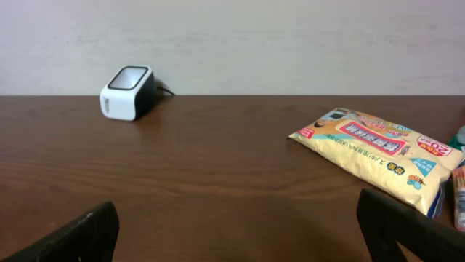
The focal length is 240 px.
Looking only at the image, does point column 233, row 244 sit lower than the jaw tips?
Yes.
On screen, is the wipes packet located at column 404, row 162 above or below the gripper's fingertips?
In the image, the wipes packet located at column 404, row 162 is above the gripper's fingertips.
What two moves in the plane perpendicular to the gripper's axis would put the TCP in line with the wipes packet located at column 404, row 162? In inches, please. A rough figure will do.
You'd move 9 inches right and 4 inches down.
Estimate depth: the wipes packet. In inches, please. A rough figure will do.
Somewhere near 12 inches.
